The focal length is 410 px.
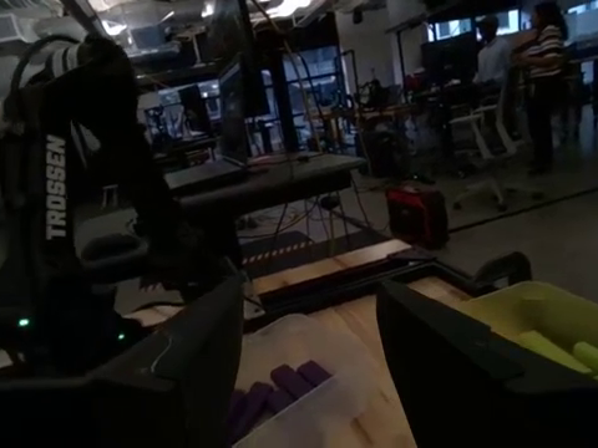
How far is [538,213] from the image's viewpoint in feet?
10.216

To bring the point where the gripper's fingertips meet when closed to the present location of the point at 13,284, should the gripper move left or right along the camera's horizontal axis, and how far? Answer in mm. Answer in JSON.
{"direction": "left", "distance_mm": 233}

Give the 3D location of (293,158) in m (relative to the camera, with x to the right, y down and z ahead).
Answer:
(-0.017, -0.187, 1.163)

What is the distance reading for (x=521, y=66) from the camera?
10.669ft

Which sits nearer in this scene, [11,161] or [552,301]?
[11,161]

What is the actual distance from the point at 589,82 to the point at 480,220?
2276 millimetres

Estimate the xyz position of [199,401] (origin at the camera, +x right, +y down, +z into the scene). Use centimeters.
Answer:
(-1.6, 2.9, 6.6)

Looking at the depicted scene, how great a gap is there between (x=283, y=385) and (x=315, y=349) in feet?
0.278

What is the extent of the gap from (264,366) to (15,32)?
5.086m

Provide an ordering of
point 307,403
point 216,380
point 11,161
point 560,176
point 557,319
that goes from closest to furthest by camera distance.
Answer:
1. point 216,380
2. point 11,161
3. point 307,403
4. point 557,319
5. point 560,176

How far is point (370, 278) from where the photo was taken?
66.8 cm

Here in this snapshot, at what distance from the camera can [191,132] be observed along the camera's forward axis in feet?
12.400

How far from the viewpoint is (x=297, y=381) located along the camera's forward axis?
0.438 metres

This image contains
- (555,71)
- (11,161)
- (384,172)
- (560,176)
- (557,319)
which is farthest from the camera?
(384,172)

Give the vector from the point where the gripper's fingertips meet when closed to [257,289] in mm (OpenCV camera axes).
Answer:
(-78, 97, 602)

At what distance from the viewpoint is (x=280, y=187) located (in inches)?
36.30

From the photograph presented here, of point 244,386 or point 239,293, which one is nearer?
point 239,293

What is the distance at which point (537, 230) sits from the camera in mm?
2794

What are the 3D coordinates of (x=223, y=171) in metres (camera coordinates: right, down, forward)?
(-0.189, -0.132, 1.002)

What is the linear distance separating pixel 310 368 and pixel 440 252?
2453mm

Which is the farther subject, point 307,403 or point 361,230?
point 361,230

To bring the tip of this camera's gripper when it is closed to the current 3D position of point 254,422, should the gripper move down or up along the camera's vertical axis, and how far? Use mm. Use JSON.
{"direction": "down", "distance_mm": 186}

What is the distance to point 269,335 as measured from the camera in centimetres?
56.7

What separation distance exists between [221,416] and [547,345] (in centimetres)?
45.3

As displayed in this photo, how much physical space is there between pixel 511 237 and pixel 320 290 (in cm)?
252.2

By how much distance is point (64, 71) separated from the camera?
14.13 inches

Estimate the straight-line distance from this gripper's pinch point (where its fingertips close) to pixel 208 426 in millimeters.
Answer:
46
